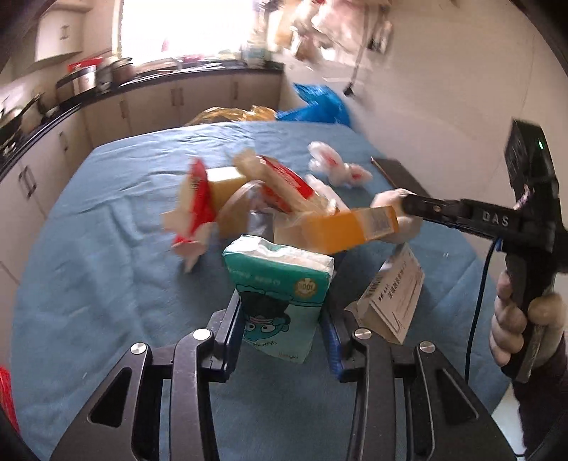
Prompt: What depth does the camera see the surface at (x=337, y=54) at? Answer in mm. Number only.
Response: 640

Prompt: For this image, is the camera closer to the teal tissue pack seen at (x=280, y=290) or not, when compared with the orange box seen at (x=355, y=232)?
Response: yes

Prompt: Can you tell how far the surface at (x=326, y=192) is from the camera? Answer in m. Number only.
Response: 0.259

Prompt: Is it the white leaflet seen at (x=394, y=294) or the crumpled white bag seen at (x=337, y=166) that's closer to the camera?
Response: white leaflet

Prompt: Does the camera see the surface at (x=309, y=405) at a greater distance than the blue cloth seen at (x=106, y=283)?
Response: no

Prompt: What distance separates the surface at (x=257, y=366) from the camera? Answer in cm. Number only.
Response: 14.4

